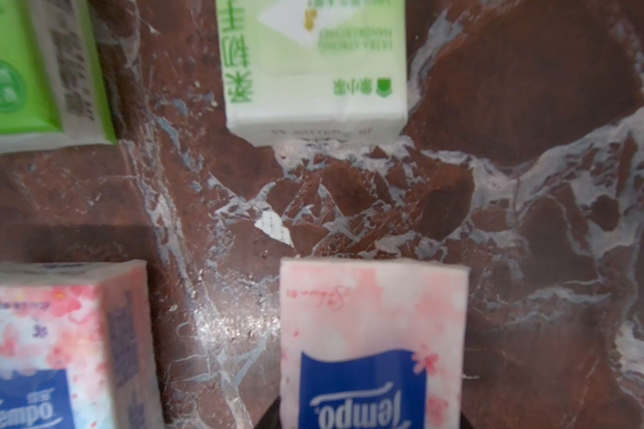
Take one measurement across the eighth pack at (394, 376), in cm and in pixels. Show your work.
Actual span: about 4.3 cm
Edge pixels: (280, 376), (461, 376)
Span in the image = 461 - 280 = 181 px
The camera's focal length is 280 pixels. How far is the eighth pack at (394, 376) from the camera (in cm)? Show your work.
Distance = focal length * actual span / span in the image = 280 * 4.3 / 181 = 6.7 cm
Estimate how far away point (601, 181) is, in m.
0.12
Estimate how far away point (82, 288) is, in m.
0.09
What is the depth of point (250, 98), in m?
0.08
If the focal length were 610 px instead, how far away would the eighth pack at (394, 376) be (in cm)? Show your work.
Distance = focal length * actual span / span in the image = 610 * 4.3 / 181 = 14.5 cm
